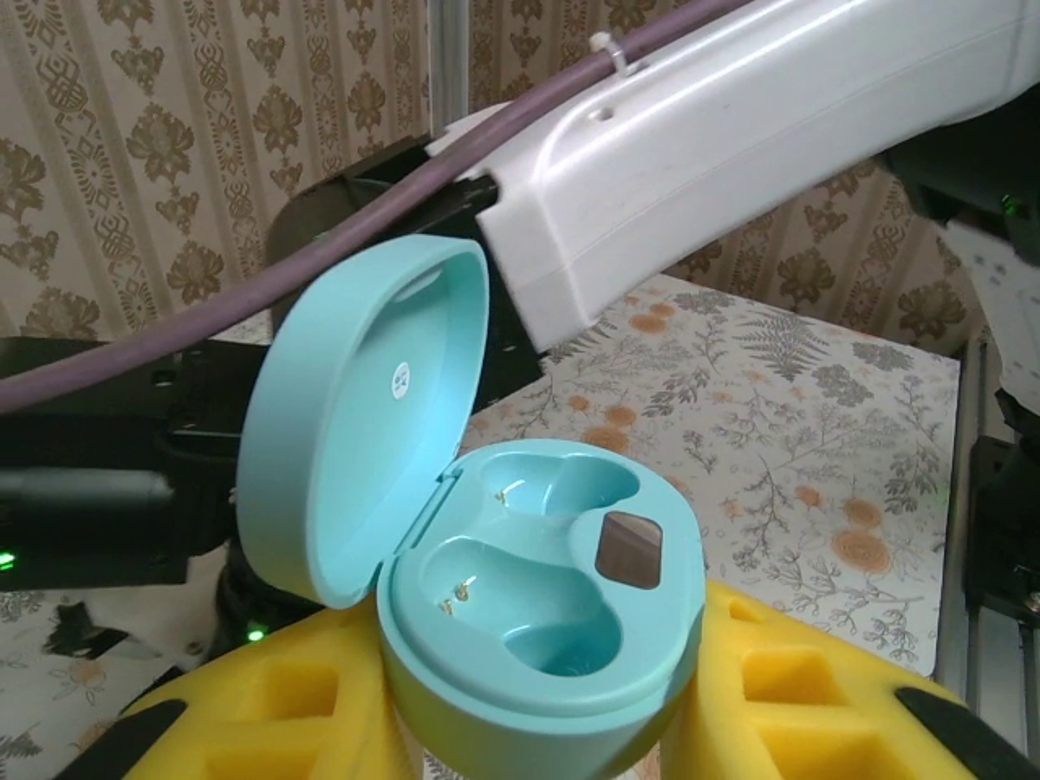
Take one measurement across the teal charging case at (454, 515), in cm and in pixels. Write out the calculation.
Real span: about 5.8 cm
Edge pixels: (290, 314), (645, 750)
Span in pixels = sqrt((645 - 290)^2 + (750 - 314)^2) = 562 px
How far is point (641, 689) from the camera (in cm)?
6.5
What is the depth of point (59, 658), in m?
0.34
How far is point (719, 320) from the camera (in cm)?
71.4
